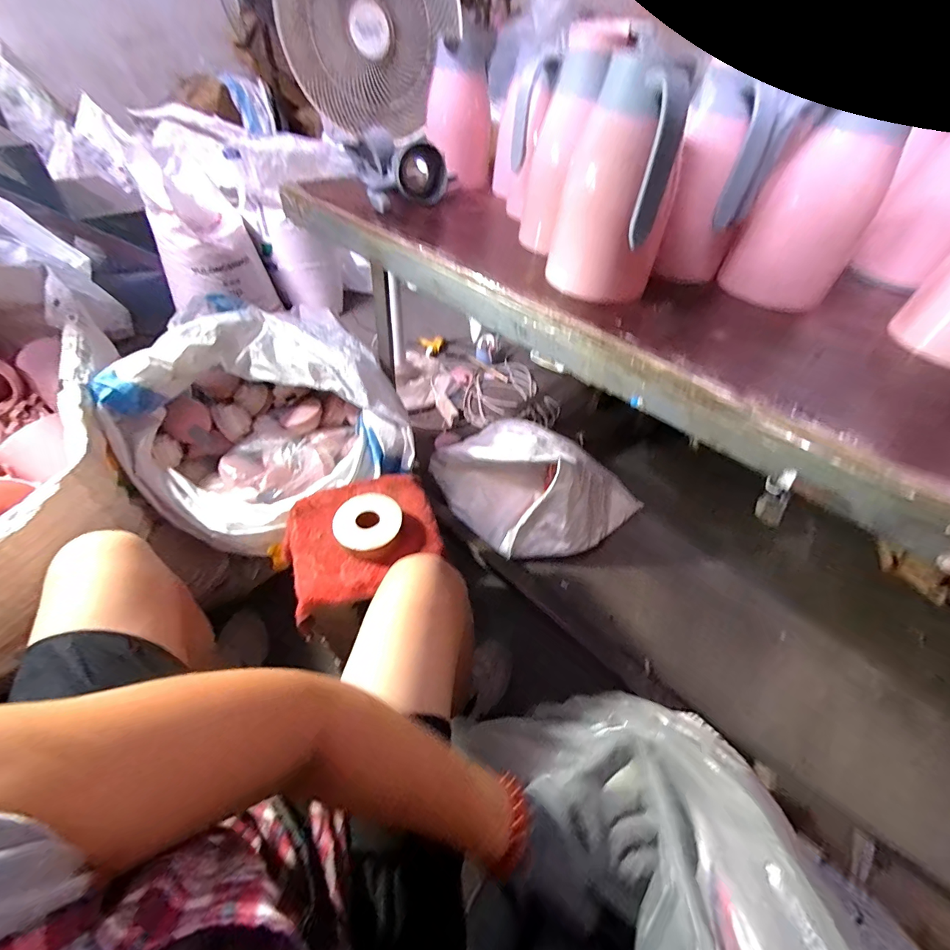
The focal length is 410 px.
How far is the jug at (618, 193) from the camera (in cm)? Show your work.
Opposite edges: (655, 53), (588, 302)
Physical size ~ 30.7 cm
Size in pixels = sqrt((655 - 588)**2 + (302 - 53)**2) = 258 px
Distance from the camera = focal length * physical size / size in pixels = 410 * 30.7 / 258 = 48.8 cm
